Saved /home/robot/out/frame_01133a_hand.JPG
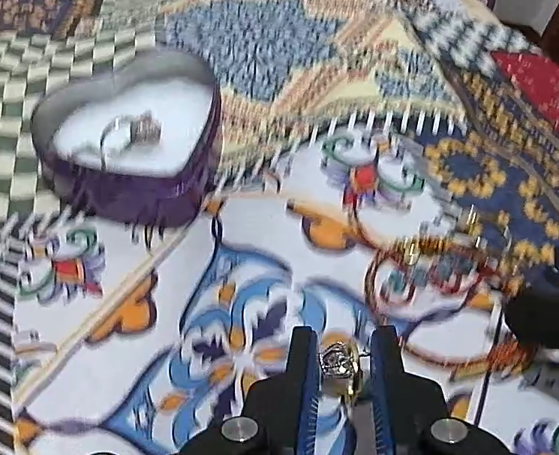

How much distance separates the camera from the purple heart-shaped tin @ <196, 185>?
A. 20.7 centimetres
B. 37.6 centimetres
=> A. 20.7 centimetres
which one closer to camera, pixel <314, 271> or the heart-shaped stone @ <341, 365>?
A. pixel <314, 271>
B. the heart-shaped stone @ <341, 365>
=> B. the heart-shaped stone @ <341, 365>
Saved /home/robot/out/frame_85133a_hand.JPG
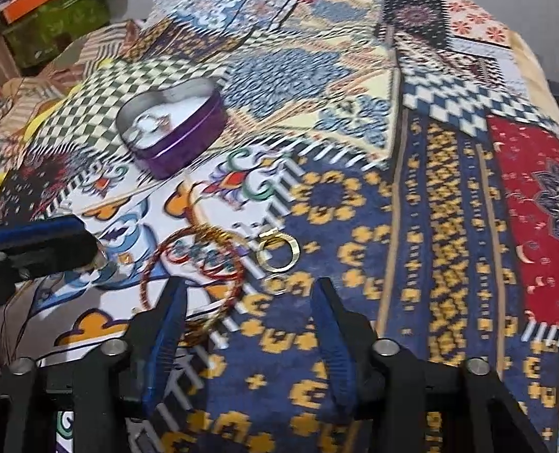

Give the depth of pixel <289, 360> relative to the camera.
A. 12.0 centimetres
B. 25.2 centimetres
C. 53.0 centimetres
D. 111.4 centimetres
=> A. 12.0 centimetres
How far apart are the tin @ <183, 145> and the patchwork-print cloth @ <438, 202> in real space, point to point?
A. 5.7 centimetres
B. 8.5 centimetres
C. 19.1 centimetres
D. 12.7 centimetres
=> C. 19.1 centimetres
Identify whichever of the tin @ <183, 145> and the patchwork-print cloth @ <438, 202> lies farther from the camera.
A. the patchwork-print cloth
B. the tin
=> B. the tin
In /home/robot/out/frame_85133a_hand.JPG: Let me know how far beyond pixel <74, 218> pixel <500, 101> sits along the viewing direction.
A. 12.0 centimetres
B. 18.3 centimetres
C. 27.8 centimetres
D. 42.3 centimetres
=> A. 12.0 centimetres
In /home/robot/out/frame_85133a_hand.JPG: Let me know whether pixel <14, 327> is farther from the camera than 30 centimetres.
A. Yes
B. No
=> B. No
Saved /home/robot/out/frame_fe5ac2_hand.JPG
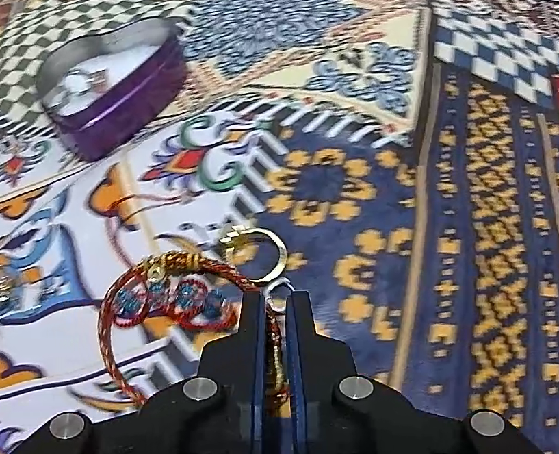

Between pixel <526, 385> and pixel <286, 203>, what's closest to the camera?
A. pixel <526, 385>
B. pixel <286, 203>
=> A. pixel <526, 385>
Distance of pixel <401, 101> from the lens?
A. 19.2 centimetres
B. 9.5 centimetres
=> A. 19.2 centimetres
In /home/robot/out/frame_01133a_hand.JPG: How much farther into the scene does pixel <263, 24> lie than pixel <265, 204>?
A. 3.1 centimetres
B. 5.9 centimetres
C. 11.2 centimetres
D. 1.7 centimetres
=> C. 11.2 centimetres
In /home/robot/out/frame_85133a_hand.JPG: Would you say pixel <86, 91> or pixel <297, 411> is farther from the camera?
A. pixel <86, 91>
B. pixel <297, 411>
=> A. pixel <86, 91>
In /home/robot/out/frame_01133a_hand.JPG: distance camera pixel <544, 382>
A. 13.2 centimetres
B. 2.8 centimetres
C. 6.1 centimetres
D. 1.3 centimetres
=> A. 13.2 centimetres
